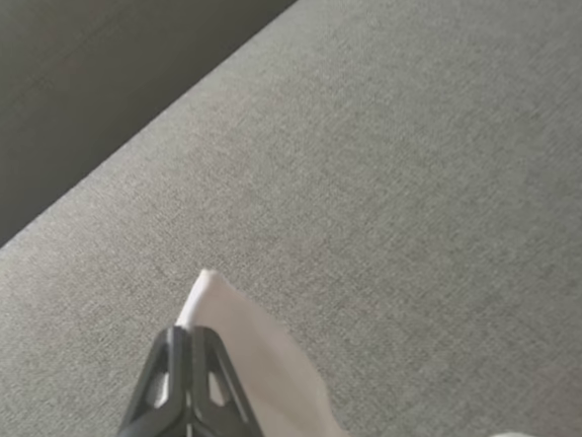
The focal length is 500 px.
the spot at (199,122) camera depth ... 0.20 m
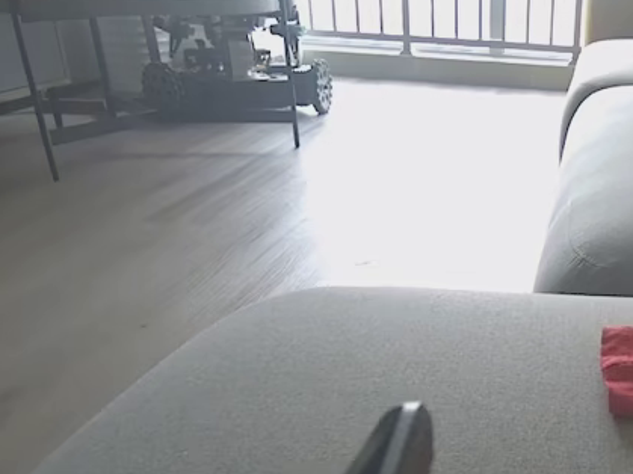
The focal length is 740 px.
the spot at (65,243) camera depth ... 1.94 m
